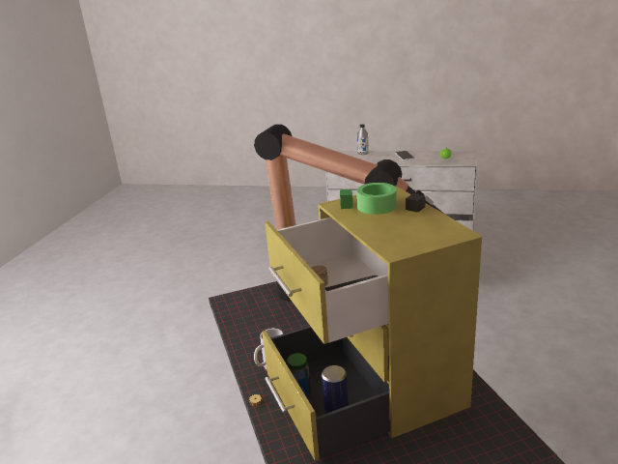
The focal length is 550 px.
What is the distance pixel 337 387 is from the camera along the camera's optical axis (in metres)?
1.434

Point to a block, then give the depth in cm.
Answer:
(415, 202), 141.0 cm

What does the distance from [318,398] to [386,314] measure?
421 mm

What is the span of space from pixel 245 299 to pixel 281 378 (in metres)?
0.613

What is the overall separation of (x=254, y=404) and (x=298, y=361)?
0.608ft

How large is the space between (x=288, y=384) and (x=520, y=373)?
164.0 centimetres

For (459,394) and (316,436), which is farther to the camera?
(459,394)

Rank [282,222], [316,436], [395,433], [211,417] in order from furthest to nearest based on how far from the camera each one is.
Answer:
[211,417]
[282,222]
[395,433]
[316,436]

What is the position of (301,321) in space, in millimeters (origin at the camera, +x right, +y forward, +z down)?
(-25, 1908, 308)

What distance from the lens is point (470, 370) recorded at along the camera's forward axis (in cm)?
143.2

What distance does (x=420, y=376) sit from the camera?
136.6cm

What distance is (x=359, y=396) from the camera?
60.59 inches

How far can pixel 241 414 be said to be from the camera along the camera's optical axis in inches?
99.93

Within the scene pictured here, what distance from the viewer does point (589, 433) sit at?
2.289 m

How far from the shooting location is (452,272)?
1.274 meters

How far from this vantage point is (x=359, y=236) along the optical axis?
1320 mm

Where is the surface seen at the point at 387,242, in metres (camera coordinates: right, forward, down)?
(0.183, 1.282, 0.024)

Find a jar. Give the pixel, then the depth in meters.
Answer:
(300, 371), 1.500 meters

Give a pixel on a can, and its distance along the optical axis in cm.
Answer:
[334, 388], 143.4 cm

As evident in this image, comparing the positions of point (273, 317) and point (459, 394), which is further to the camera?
point (273, 317)
